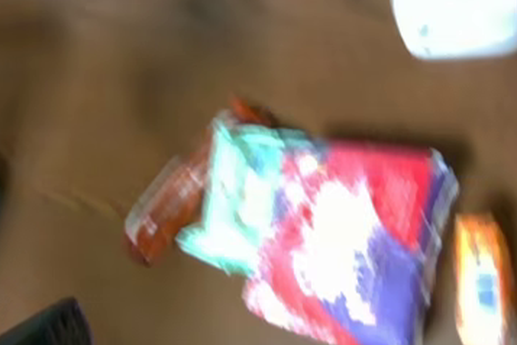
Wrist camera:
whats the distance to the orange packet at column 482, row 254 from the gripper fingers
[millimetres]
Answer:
214
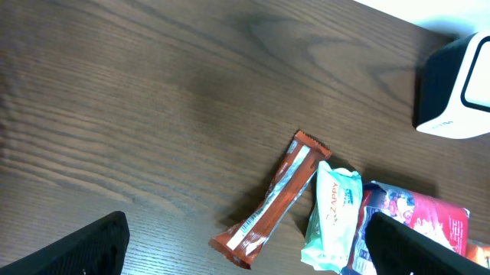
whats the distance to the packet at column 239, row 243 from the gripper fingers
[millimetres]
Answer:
176
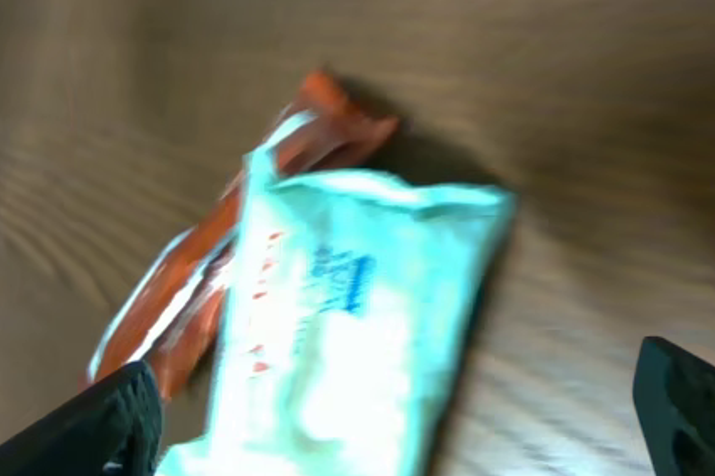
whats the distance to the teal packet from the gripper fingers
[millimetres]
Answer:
57
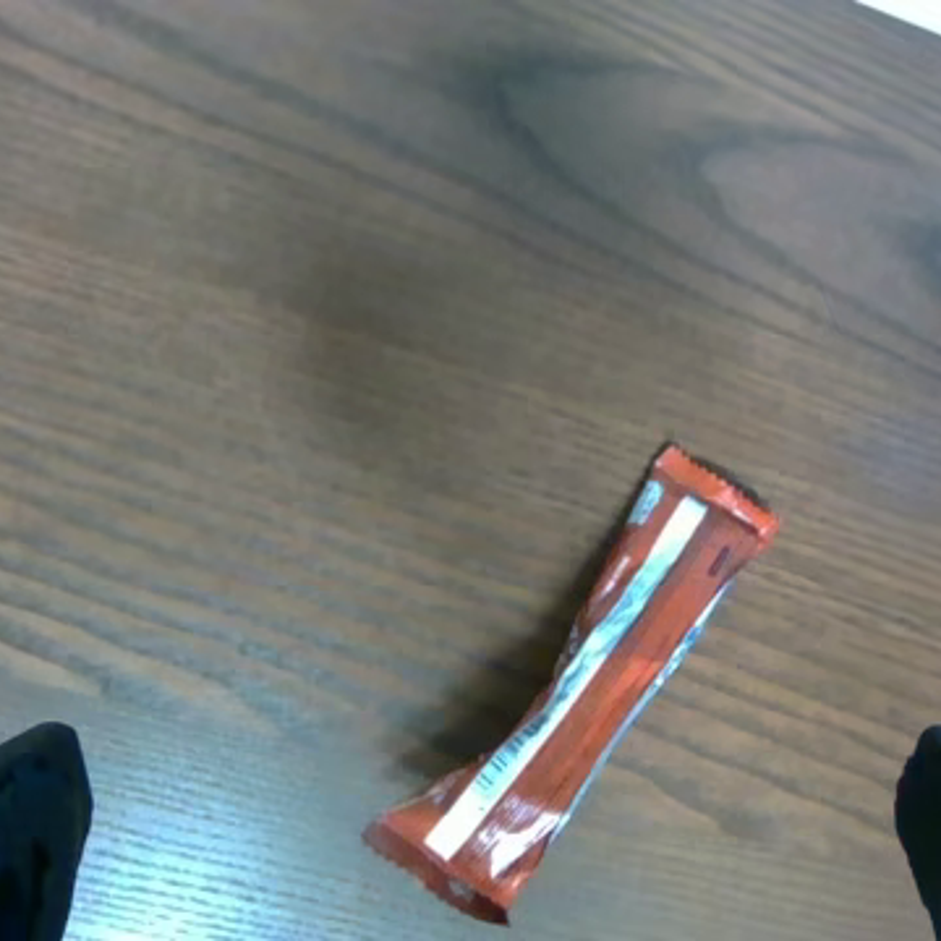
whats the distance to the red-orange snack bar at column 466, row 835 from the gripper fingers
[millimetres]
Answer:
178
